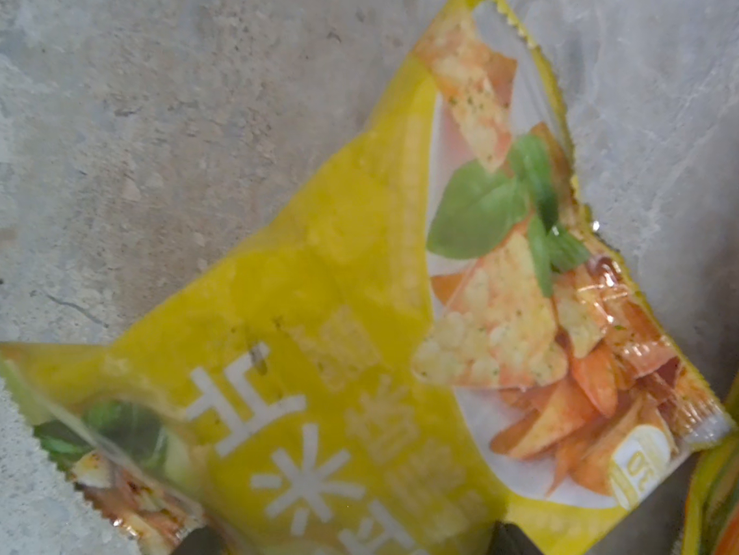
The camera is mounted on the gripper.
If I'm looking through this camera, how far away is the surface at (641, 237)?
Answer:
13.0 centimetres
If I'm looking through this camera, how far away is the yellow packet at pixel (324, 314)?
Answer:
7.0 centimetres
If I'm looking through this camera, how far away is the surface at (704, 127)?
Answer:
12.8 centimetres
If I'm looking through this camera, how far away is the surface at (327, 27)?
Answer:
12.1 centimetres
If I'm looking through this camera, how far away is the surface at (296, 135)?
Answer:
12.2 centimetres
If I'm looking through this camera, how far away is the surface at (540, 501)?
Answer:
8.3 centimetres
